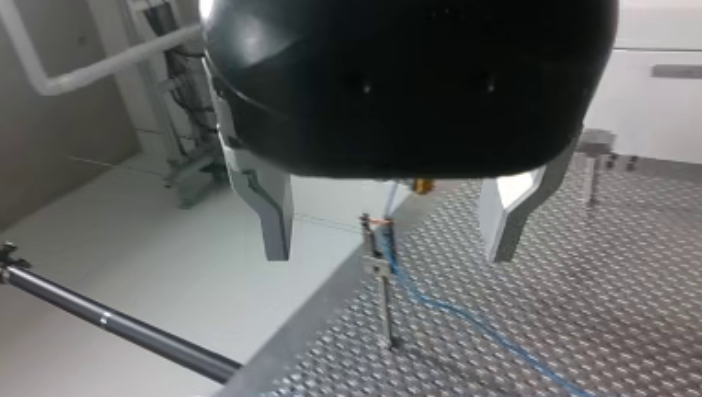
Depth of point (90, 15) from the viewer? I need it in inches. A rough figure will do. About 98in from the camera.
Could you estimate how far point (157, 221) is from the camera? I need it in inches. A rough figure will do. Point (157, 221) sits about 88in away.
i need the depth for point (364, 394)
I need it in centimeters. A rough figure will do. The depth is 56cm.
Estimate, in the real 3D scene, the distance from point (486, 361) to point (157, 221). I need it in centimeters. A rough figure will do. The distance is about 190cm.
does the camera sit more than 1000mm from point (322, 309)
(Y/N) N
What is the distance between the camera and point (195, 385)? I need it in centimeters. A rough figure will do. Roughly 149cm.
